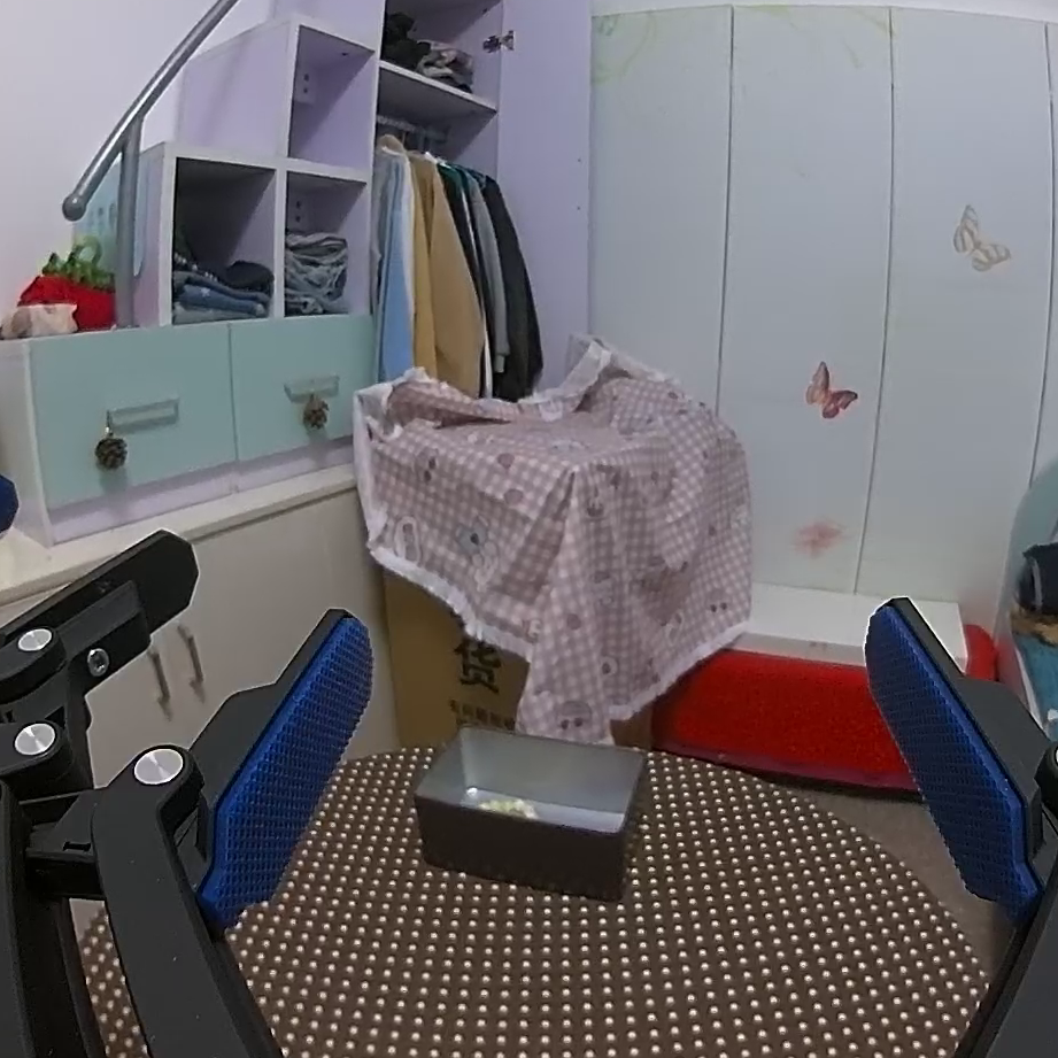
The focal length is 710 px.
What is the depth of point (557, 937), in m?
0.362
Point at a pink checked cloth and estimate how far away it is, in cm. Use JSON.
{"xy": [581, 523], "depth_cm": 108.2}
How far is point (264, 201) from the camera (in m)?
1.136
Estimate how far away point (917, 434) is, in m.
1.583
